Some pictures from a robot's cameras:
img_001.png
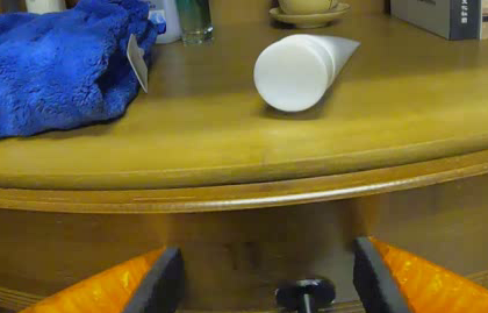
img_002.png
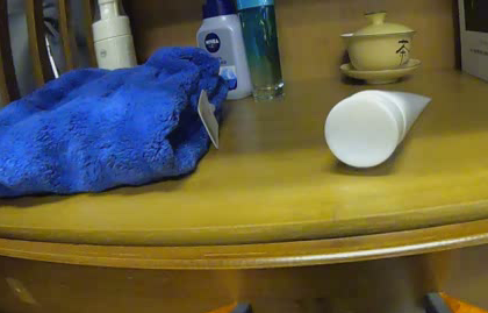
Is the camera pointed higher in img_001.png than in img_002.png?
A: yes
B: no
B
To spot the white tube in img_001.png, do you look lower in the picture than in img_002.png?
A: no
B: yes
A
